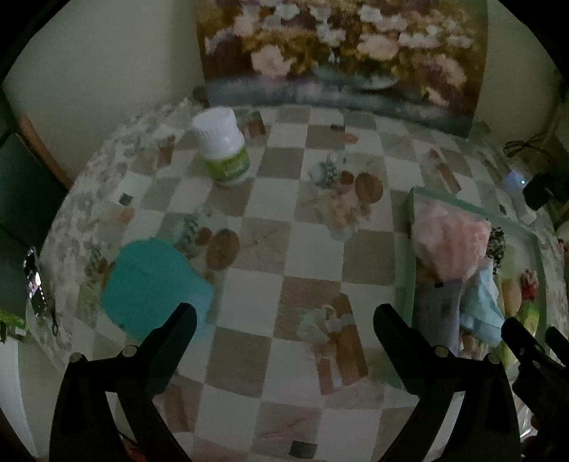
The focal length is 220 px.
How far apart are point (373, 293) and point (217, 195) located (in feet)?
0.77

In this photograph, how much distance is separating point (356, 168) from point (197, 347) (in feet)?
1.00

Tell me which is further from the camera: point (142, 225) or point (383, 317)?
point (142, 225)

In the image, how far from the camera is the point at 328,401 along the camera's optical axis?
6.72 inches

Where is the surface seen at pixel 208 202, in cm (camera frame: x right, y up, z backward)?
(-10.4, 5.7, -28.6)

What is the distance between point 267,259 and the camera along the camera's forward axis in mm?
243

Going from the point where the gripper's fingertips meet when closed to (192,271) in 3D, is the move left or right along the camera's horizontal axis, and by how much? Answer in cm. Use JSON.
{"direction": "left", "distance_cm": 7.7}

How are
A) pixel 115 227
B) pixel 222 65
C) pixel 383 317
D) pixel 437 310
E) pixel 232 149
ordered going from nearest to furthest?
1. pixel 383 317
2. pixel 437 310
3. pixel 232 149
4. pixel 115 227
5. pixel 222 65

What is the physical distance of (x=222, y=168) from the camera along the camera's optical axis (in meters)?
0.26

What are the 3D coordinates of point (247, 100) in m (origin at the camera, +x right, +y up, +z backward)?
(-0.078, 0.306, -0.391)

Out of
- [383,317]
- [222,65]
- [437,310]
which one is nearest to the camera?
[383,317]

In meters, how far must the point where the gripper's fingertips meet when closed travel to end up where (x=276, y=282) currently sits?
0.10

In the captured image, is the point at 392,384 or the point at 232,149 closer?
the point at 392,384

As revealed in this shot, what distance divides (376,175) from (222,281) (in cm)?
24.8

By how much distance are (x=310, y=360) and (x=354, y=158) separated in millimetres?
276

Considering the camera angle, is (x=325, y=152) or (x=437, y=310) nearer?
(x=437, y=310)

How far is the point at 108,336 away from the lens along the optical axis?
8.12 inches

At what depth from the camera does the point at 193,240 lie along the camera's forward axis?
26.2 cm

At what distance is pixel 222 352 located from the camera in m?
0.20

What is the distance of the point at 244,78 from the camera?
35.0 centimetres

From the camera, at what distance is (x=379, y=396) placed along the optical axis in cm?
16.7

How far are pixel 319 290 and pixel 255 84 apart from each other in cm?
41.0

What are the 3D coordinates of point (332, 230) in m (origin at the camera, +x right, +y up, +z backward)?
(0.057, 0.016, -0.251)

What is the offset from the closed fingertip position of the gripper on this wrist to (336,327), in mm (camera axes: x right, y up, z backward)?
(53, -49, -75)

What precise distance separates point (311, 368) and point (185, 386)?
0.14 metres

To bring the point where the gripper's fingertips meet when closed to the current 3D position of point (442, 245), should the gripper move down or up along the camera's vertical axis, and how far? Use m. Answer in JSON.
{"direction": "up", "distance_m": 0.034}

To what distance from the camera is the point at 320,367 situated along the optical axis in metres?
0.19
